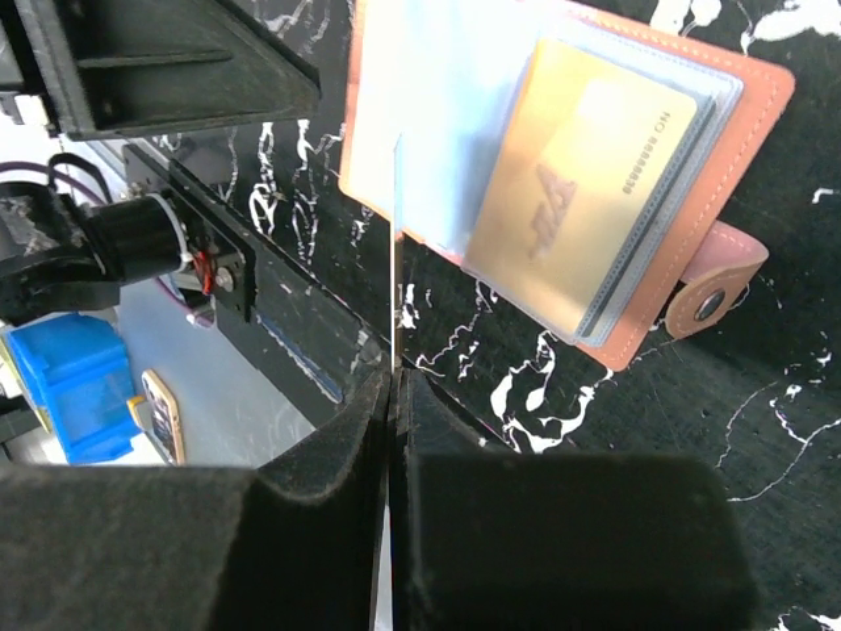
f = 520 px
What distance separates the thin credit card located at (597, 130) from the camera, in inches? 6.2 in
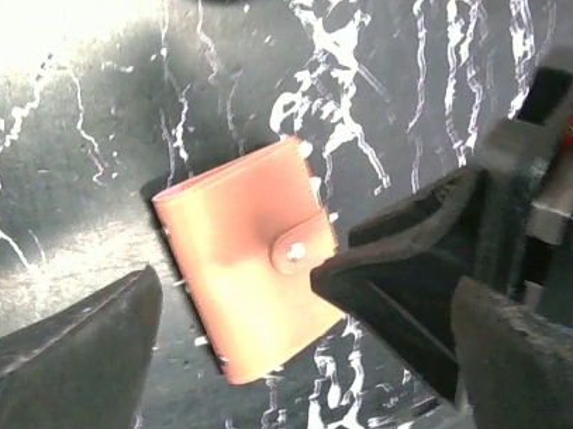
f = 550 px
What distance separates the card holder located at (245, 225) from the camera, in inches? 10.3 in
